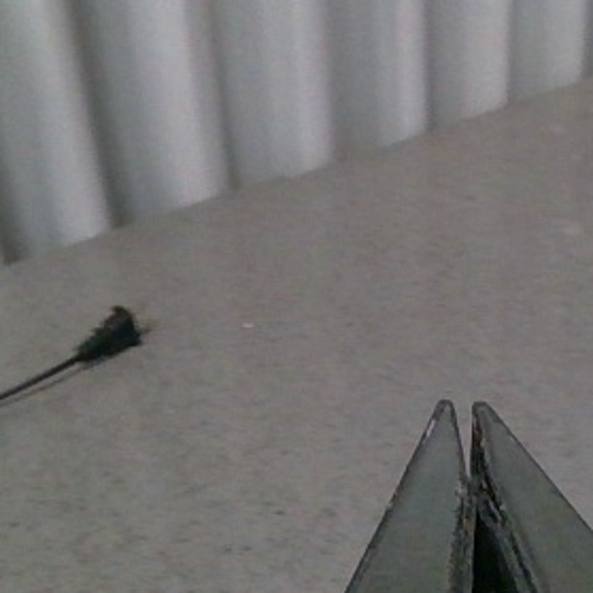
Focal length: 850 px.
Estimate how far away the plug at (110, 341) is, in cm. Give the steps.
Actual span: about 3.8 cm
Opposite edges: (92, 362), (134, 317)
Span in pixels = sqrt((134 - 92)^2 + (362 - 317)^2) = 62 px
Distance = focal length * actual span / span in pixels = 850 * 3.8 / 62 = 52.1 cm
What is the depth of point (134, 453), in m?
0.456
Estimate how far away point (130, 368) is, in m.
0.531
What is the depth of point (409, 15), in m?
0.830
